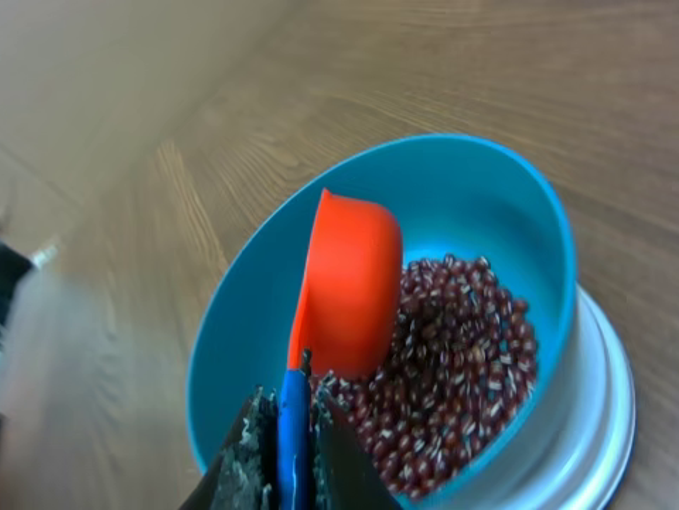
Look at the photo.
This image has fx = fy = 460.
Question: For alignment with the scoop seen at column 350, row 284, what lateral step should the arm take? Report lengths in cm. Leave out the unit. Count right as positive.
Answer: 1.3

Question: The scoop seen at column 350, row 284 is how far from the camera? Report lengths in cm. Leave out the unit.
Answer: 14.0

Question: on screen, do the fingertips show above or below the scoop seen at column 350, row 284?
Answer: below

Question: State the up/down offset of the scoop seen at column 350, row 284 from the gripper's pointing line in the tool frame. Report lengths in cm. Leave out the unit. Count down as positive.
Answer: -0.5

